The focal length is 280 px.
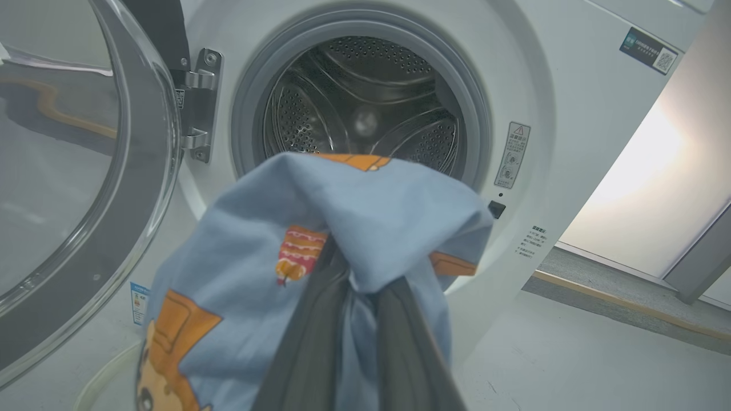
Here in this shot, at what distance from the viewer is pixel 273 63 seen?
1.039 feet

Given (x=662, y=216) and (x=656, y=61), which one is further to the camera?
(x=662, y=216)

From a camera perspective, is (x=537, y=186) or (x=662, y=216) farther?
(x=662, y=216)

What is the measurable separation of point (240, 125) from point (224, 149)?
0.132 ft

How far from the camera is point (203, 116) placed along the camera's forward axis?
0.339 m

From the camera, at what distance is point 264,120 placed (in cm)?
37.2

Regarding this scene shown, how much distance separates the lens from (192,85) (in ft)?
1.029

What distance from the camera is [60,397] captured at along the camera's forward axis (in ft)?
1.331

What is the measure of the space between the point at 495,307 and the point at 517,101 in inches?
11.79

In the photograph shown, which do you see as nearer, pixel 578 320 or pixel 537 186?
pixel 537 186

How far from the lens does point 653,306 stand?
3.837ft

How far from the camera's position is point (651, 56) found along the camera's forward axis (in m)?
0.282

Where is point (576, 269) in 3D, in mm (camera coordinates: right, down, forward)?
(959, 317, 1237)

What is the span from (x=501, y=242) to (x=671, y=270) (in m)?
1.639

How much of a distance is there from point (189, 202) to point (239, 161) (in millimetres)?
97

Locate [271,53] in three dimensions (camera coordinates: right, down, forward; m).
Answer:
(-0.100, -0.161, 0.312)

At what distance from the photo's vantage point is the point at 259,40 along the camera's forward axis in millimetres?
304
